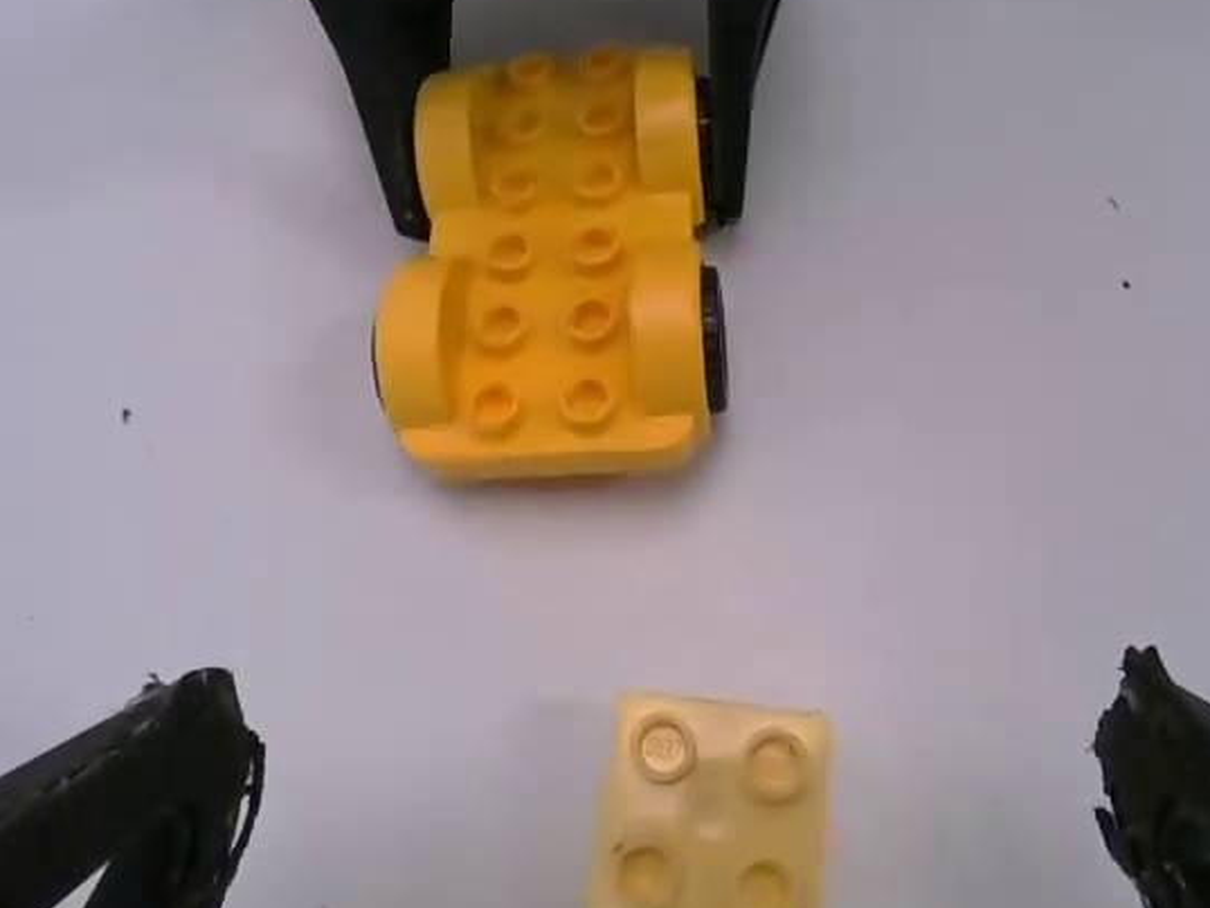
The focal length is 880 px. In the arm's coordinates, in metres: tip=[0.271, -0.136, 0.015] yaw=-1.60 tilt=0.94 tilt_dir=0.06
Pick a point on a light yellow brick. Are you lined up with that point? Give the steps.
Light yellow brick: at (714, 814)
Where the gripper would land if lowered vertically: (701, 758)
Error right in the image ≈ 0.001 m
Error up in the image ≈ -0.007 m
Image right, in the arm's axes = (cos(yaw), sin(yaw)) = (cos(-1.60), sin(-1.60)) = (-0.029, -1.000)
Image up, in the arm's axes = (-sin(yaw), cos(yaw)) = (1.000, -0.029)
Move = error right × image right + error up × image up = 0.001 × (-0.029, -1.000) + (-0.007) × (1.000, -0.029) = (-0.007, -0.001) m
Target = tip + move = (0.271, -0.136) + (-0.007, -0.001) = (0.264, -0.137) m
Length of the move = √((-0.007)² + (-0.001)²) = 0.007 m
Lined up (within 0.02 m)? 0.007 < 0.02, so yes
